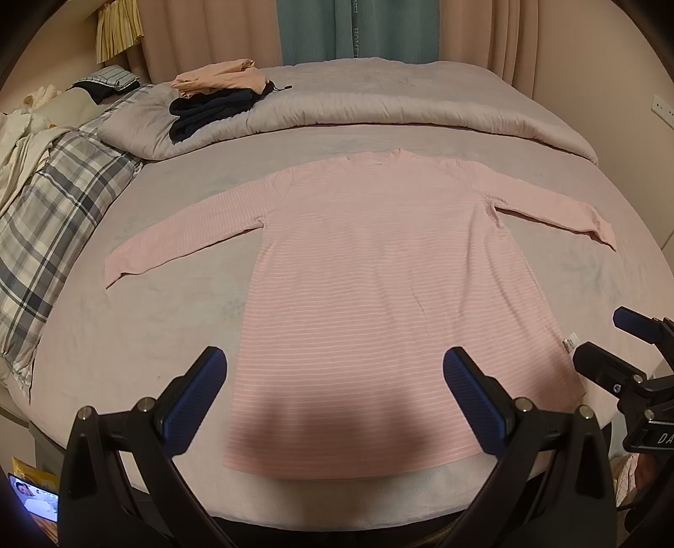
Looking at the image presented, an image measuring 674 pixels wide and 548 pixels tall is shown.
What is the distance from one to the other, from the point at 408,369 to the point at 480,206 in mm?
289

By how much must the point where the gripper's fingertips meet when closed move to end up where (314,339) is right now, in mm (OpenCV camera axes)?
(-22, 30, 124)

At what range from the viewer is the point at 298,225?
36.1 centimetres

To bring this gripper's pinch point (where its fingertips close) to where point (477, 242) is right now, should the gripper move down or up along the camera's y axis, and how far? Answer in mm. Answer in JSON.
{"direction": "up", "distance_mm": 79}

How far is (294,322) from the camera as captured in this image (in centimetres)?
26.8

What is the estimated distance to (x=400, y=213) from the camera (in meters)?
0.357

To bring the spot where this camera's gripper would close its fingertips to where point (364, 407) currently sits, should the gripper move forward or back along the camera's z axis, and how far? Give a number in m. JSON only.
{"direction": "forward", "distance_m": 0.078}

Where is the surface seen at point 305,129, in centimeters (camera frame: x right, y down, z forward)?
(-8.2, -37.6, 58.7)

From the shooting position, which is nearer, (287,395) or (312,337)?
(287,395)

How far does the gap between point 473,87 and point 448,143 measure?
0.506 m

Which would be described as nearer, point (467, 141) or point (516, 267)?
point (516, 267)

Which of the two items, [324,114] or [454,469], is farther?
[324,114]

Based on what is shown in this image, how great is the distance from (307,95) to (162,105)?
541mm

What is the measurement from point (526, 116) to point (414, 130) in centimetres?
39.1

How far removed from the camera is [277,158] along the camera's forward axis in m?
0.502

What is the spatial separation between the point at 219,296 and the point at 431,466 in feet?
0.982

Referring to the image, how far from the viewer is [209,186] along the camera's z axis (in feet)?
1.525

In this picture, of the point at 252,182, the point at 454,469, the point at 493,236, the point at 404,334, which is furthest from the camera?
the point at 252,182

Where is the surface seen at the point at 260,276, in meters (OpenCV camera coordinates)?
(-0.095, 0.002, 0.309)

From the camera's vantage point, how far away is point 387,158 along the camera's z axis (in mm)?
450

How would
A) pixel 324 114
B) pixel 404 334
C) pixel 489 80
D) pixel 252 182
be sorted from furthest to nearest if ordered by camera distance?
pixel 489 80 > pixel 324 114 > pixel 252 182 > pixel 404 334

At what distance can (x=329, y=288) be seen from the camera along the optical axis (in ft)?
0.955

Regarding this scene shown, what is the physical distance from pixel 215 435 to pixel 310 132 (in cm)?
63.5

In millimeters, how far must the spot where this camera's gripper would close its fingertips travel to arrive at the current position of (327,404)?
117

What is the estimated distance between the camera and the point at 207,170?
1.676 ft

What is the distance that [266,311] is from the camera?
278 mm

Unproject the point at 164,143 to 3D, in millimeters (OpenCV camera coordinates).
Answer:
(-508, -388, 559)
